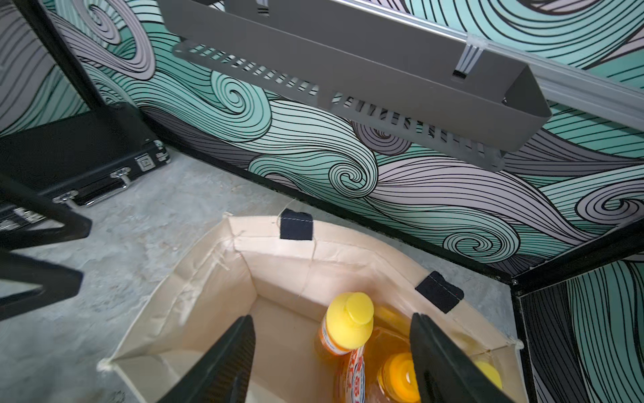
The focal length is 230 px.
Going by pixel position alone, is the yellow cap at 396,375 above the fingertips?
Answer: No.
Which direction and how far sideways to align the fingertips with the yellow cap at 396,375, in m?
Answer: 0.06 m to the right, more or less.
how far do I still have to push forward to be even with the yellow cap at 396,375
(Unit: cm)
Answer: It's 6 cm.
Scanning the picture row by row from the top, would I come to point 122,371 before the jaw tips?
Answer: No.
